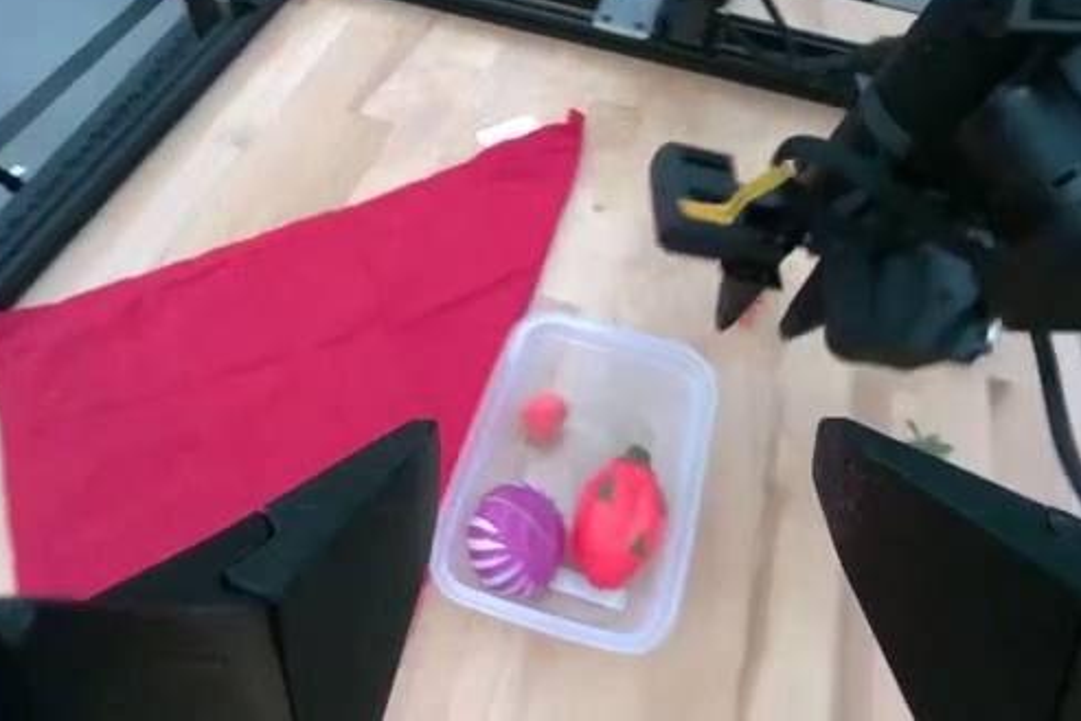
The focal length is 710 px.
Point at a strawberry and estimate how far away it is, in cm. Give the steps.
Position in the image: (615, 522)
Endpoints: (618, 459), (618, 588)
Size in the image = 588 − 459 = 129 px
Real size ≈ 6.5 cm
Distance from the camera = focal length × real size / size in the image = 710 × 6.5 / 129 = 35.8 cm
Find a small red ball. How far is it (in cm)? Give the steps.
Position in the image: (547, 415)
Endpoints: (544, 393), (544, 448)
Size in the image = 448 − 393 = 55 px
Real size ≈ 3.4 cm
Distance from the camera = focal length × real size / size in the image = 710 × 3.4 / 55 = 43.9 cm
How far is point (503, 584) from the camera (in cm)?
34.5
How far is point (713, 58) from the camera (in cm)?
63.1
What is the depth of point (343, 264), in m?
0.49
